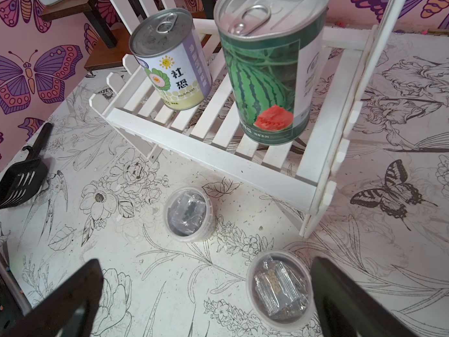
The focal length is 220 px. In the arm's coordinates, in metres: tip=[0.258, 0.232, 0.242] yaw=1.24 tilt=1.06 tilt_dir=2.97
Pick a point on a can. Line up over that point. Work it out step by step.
Can: pixel (164, 43)
Where the gripper would land: (252, 288)
Gap right in the picture ≈ -0.054 m
Gap up in the picture ≈ 0.199 m
Picture right, in the arm's axes = (cos(yaw), sin(yaw)) = (cos(1.24), sin(1.24)) = (0.325, 0.946)
Picture up, in the arm's axes = (-sin(yaw), cos(yaw)) = (-0.946, 0.325)
Move = gap right · picture right + gap up · picture up = -0.054 · (0.325, 0.946) + 0.199 · (-0.946, 0.325) = (-0.206, 0.014) m
New position = tip + move = (0.258, 0.232) + (-0.206, 0.014) = (0.052, 0.246) m
Length of the move = √((-0.206)² + 0.014²) = 0.206 m
Lined up to begin with (within 0.02 m)? 0.206 ≥ 0.02, so no
